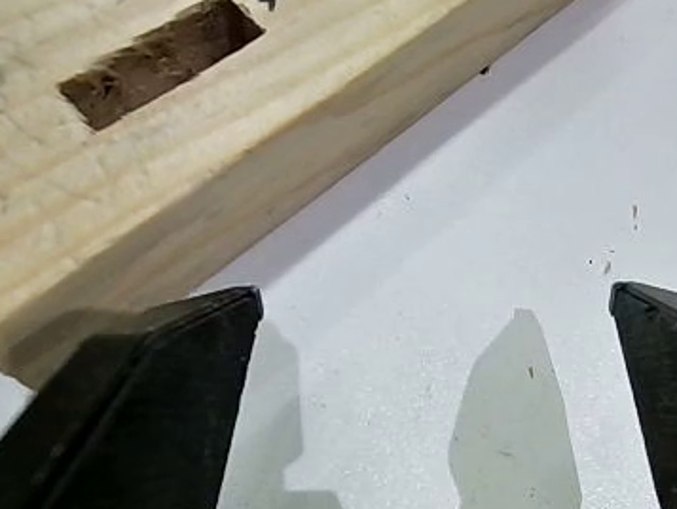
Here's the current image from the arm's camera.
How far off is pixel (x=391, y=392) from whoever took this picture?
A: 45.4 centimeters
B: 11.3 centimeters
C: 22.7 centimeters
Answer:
B
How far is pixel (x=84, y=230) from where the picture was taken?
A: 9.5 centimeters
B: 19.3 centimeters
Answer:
A
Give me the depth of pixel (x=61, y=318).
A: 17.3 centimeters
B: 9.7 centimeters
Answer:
B
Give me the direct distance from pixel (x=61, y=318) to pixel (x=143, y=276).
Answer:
1.4 centimeters
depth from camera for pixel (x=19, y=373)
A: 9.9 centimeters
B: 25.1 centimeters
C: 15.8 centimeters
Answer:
A
